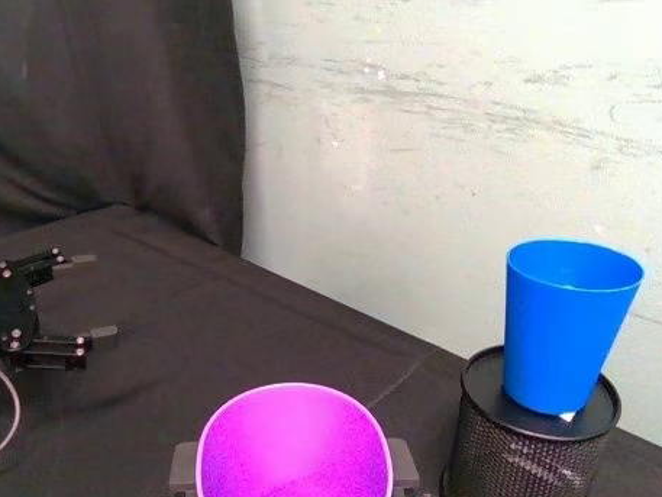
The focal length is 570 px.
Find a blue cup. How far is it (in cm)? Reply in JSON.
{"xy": [551, 270], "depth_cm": 32.1}
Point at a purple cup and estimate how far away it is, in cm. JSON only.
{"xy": [294, 462], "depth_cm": 17.3}
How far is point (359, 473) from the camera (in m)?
0.162
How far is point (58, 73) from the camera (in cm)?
75.0
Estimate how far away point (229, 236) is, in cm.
100.2
